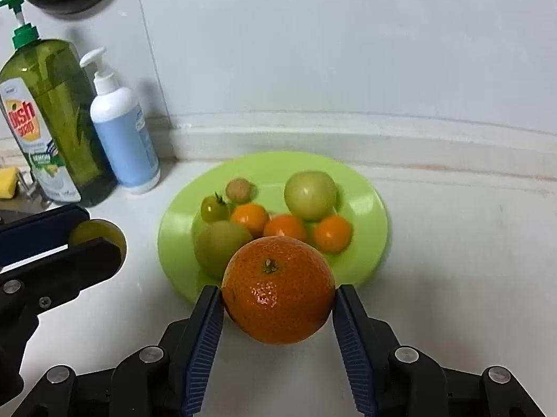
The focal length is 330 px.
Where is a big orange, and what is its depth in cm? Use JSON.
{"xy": [279, 290], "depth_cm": 10.3}
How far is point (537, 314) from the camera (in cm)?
20.9
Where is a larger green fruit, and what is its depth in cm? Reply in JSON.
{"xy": [221, 246], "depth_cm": 25.0}
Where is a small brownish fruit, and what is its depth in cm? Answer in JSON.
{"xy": [239, 189], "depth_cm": 33.4}
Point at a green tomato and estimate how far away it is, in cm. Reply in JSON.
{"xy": [215, 208], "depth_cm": 31.5}
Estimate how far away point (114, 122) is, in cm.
31.6
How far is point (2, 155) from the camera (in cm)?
51.2
